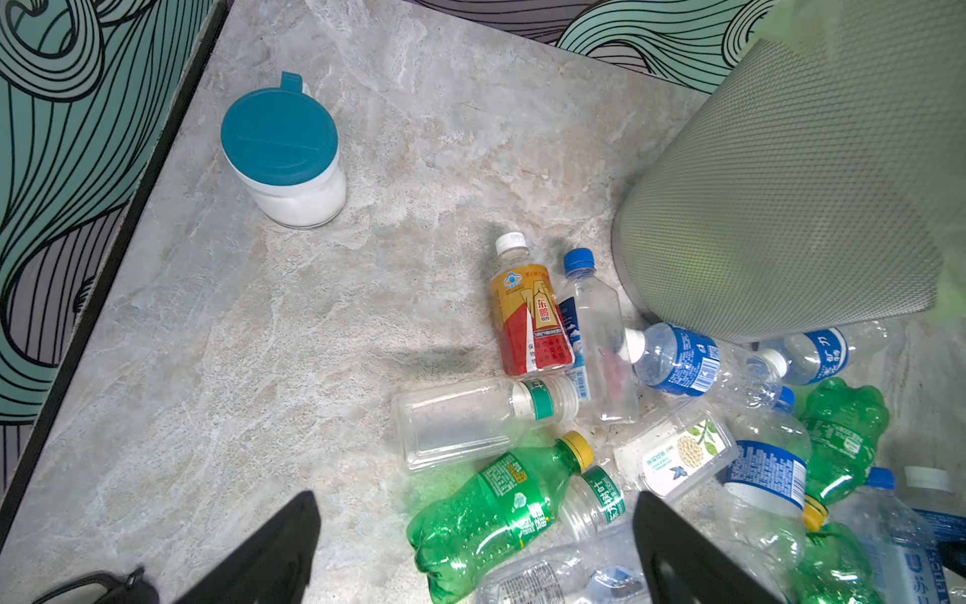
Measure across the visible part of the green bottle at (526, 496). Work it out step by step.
True size ~ 15.8 cm
Edge pixels: (419, 569), (591, 452)
Size in the image = sqrt((591 - 419)**2 + (569 - 452)**2) = 208 px
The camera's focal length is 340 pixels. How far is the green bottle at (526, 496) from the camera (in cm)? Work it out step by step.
Depth = focal length * true size / size in the image = 340 * 15.8 / 208 = 25.8 cm
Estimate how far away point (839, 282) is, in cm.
23.9
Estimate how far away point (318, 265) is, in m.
0.329
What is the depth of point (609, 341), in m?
0.314
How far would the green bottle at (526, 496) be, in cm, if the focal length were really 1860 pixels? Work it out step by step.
Depth = focal length * true size / size in the image = 1860 * 15.8 / 208 = 141.3 cm
